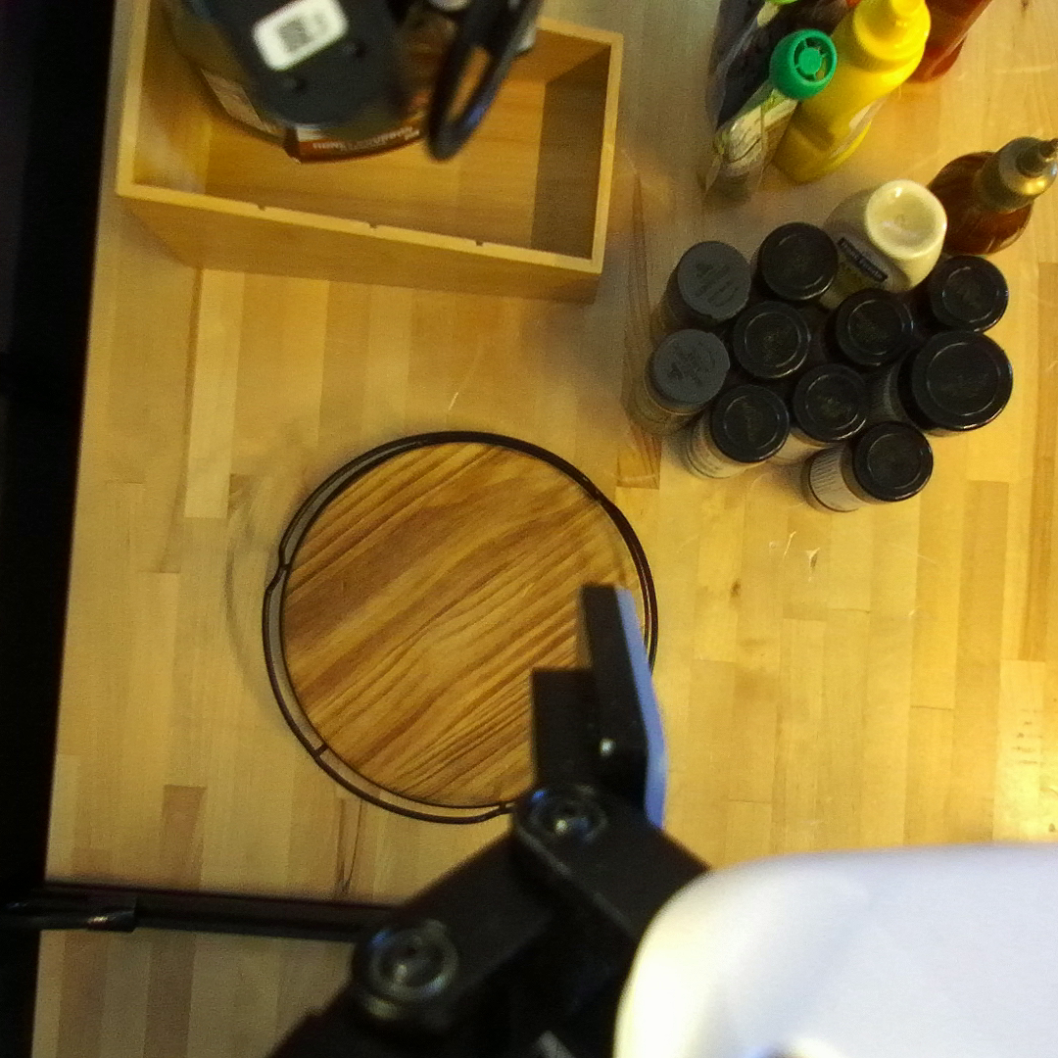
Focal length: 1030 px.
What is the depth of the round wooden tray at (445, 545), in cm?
64.8
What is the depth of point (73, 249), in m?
0.939
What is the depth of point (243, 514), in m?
0.677
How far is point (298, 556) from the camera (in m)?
0.651
